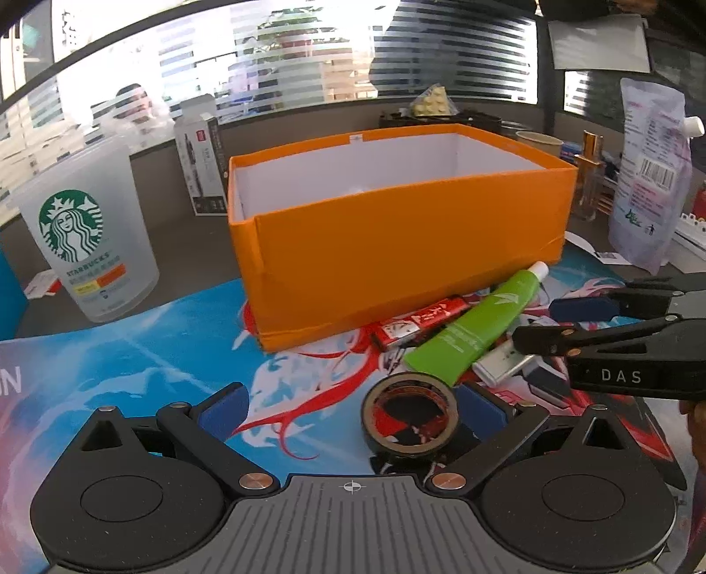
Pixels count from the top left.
Operator: How far into the scene is the point at [466, 406], counting from the camera (inches)?
Robot: 4.8 inches
Operator: Could you estimate how far the point at [291, 186] is from the camera (inches)?
Robot: 13.9 inches
Operator: For this photo, is the point at [88, 291] or the point at [401, 199] closer to the camera?
Robot: The point at [401, 199]
Operator: Checking: how far is the point at [529, 417] from my camera right now (inches)?
Robot: 3.2 inches
Operator: Compute the norm of the vector from the point at [466, 406] to the point at [291, 186]. I need it in inches.
Robot: 12.3 inches
